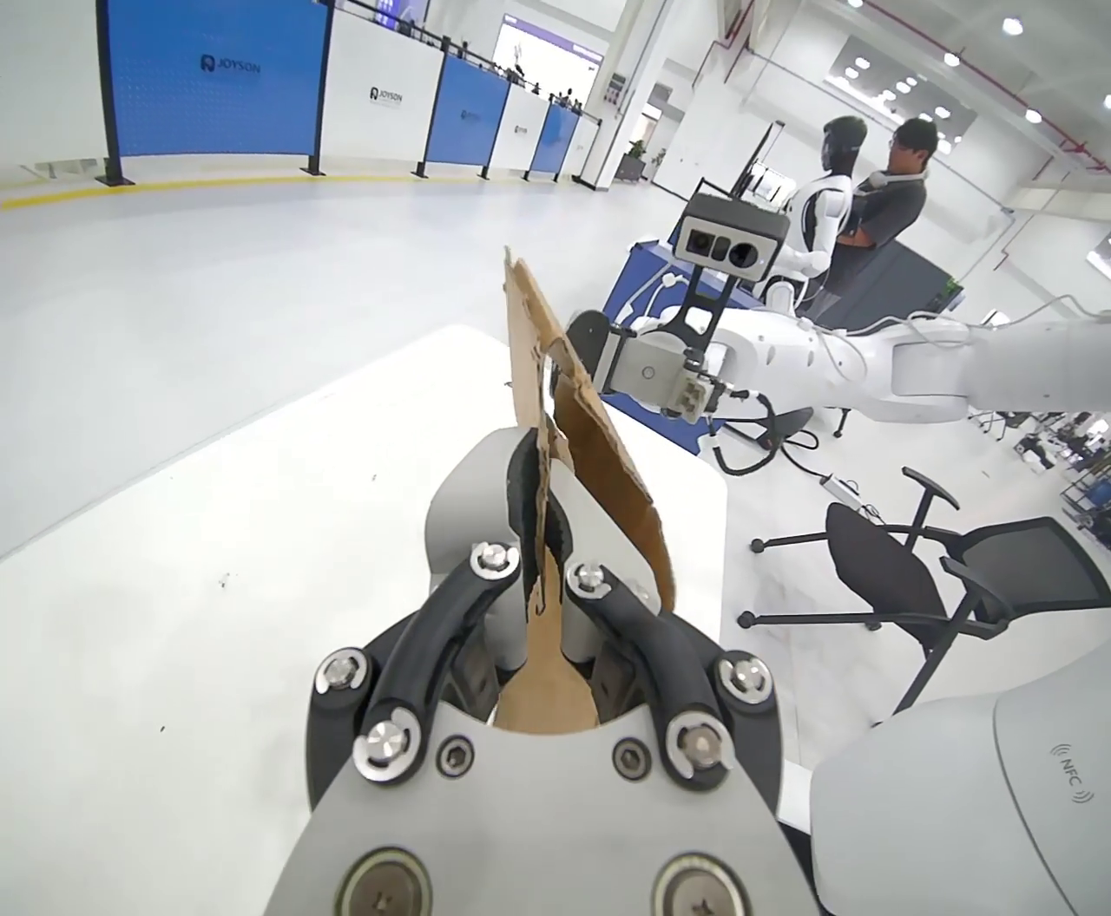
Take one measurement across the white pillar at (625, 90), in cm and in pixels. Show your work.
Physical span ≈ 69.9 cm
Edges: (596, 79), (646, 98)
Span in the image = √((646 - 596)² + (98 - 79)²) = 53 px
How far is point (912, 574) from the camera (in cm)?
132.8
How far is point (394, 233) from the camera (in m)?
2.788
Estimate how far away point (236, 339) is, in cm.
154.7
